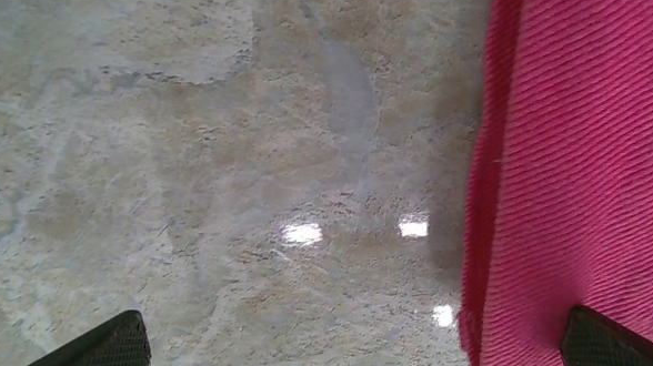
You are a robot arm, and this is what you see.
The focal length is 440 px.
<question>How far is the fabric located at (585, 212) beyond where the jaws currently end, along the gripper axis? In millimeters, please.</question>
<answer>7 millimeters</answer>
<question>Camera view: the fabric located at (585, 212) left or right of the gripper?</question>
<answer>right</answer>
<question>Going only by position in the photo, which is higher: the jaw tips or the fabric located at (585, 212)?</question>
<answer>the fabric located at (585, 212)</answer>
